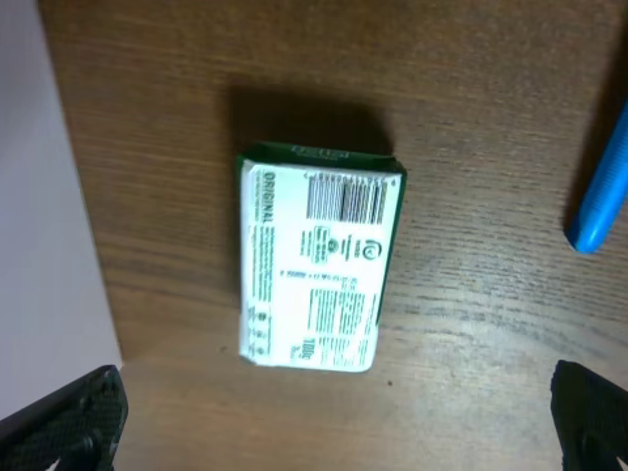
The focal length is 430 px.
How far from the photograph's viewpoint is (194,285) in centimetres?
19.4

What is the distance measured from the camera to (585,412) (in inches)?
3.16

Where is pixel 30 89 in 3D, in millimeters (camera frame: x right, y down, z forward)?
(-96, -49, 145)

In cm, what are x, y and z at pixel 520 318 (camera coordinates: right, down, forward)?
(9.2, 3.7, 18.7)

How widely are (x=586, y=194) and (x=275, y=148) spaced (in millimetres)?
115

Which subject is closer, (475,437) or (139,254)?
(139,254)

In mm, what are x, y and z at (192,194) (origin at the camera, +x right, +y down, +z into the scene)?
(-49, -17, 173)

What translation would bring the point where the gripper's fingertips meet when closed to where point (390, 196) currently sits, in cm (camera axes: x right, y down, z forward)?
(2.2, -4.7, 4.3)

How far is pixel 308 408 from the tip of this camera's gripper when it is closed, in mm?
140

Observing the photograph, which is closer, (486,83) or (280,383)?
(486,83)

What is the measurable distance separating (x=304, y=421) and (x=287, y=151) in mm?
152

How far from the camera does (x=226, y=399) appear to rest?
8.85 inches

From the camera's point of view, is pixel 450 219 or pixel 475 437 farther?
pixel 475 437

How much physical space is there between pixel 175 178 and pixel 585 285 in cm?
17.6

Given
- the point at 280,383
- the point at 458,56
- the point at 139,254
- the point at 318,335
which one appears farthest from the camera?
the point at 280,383

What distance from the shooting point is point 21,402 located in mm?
159

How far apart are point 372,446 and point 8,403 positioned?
0.171 m

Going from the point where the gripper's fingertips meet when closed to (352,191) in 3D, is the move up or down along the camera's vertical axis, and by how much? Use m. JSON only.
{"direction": "up", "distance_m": 0.049}

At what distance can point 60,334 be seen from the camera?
175 millimetres

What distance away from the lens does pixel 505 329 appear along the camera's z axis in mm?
189

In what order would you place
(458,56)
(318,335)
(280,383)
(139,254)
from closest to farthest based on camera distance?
(458,56) < (318,335) < (139,254) < (280,383)

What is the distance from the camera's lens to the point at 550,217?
164 millimetres

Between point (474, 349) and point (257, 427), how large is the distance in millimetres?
123

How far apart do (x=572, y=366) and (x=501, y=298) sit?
99 millimetres

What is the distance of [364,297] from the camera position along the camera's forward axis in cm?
15.5

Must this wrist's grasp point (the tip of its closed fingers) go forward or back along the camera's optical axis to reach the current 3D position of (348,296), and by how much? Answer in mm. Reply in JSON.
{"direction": "forward", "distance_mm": 60}

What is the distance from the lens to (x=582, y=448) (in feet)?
0.269
